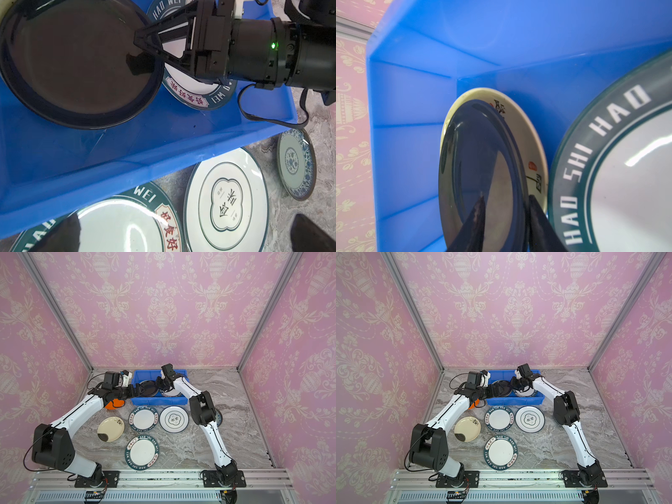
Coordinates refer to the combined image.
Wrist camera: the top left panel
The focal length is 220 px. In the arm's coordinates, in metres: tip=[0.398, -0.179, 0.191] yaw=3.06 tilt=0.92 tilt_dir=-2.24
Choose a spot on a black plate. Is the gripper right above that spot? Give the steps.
Black plate: pixel (75, 52)
Going straight down, the gripper lands at: (85, 190)
Offset right in the image ≈ -0.029 m
Offset up in the image ≈ 0.127 m
Image right, in the arm's axes = (cos(yaw), sin(yaw)) = (cos(3.06), sin(3.06)) = (-0.997, 0.082)
Image up, in the arm's axes = (-sin(yaw), cos(yaw)) = (-0.082, -0.997)
Move = offset right * image right + offset up * image up = -0.029 * (-0.997, 0.082) + 0.127 * (-0.082, -0.997) = (0.018, -0.129) m
Goal = tip + move = (0.398, -0.179) + (0.018, -0.129) = (0.416, -0.308) m
Length of the move = sqrt(0.018^2 + (-0.129)^2) = 0.130 m
Lined up (within 0.02 m)? 0.130 >= 0.02, so no
